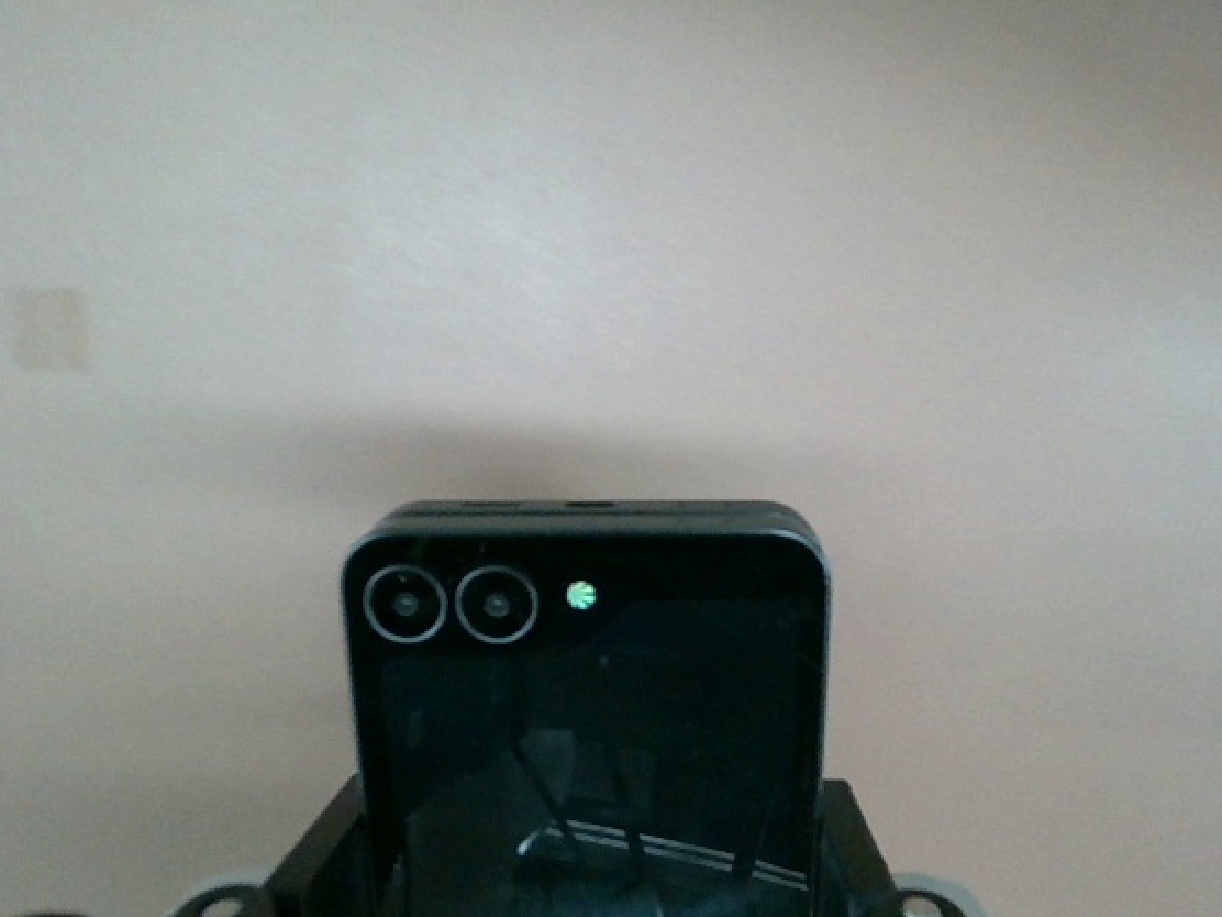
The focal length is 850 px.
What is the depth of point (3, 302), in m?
0.305
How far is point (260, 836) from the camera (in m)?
0.352
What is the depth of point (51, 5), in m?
0.293
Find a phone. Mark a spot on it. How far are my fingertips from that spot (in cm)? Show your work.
Where the fingertips would meet: at (599, 809), depth: about 16.4 cm
Phone: at (590, 680), depth: about 12.4 cm
Ahead = object depth - fingertip depth = 12.4 - 16.4 = -4.0 cm
Right of the fingertips: about 0.1 cm
Down from the fingertips: about -3.4 cm
Total distance = sqrt(ahead^2 + right^2 + down^2) = sqrt((-4.0)^2 + 0.1^2 + (-3.4)^2) = 5.3 cm
